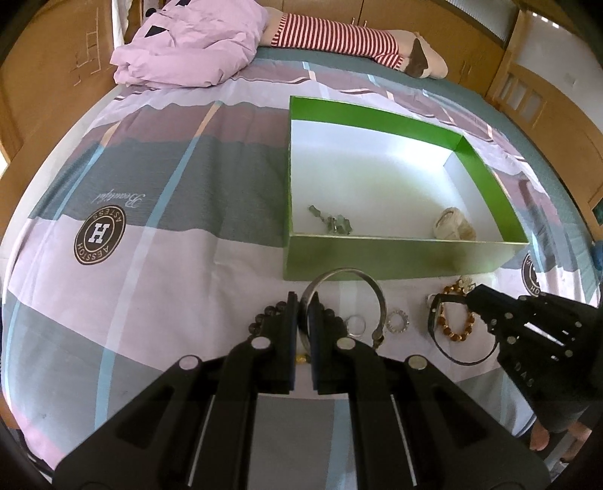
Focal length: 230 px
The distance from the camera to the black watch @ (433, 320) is 0.181 m.
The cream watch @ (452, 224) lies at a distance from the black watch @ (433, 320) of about 0.101 m.
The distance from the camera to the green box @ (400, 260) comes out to 0.171 m.
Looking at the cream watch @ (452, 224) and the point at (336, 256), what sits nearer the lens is the point at (336, 256).
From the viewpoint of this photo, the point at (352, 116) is 0.262 m away.
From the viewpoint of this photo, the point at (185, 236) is 0.200 m away.
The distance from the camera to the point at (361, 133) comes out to 0.284 m.
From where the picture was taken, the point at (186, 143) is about 0.276 m away.
